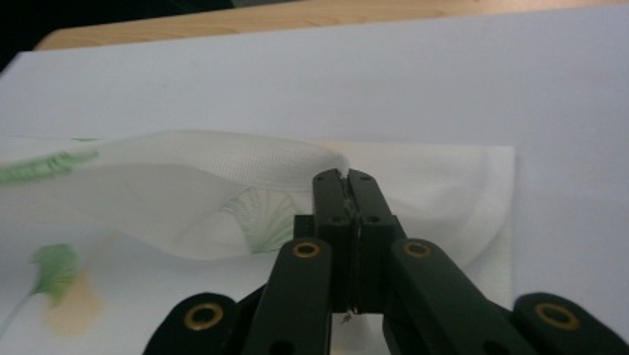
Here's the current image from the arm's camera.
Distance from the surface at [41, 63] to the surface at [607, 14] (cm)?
around 55.3 centimeters
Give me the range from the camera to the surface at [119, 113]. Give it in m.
around 0.300 meters
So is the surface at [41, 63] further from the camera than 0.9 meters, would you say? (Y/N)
N
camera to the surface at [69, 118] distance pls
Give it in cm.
around 31.7 centimeters
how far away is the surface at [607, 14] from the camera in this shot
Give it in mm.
around 219 millimeters
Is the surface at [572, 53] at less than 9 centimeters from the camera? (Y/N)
N
